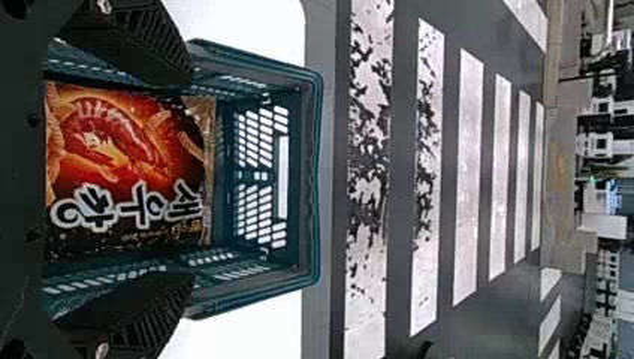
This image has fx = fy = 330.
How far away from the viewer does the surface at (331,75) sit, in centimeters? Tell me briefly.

Relative to the camera, the surface at (331,75) sits at a depth of 164.0 cm.

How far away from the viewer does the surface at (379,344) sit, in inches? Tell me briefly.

The z-distance from the camera to the surface at (379,344) is 79.7 in.

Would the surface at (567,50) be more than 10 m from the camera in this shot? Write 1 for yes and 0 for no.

0

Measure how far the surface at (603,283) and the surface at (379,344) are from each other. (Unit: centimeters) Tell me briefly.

Straight-line distance, the surface at (603,283) to the surface at (379,344): 1293.5 cm.

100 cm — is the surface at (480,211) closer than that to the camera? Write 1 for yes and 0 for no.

0

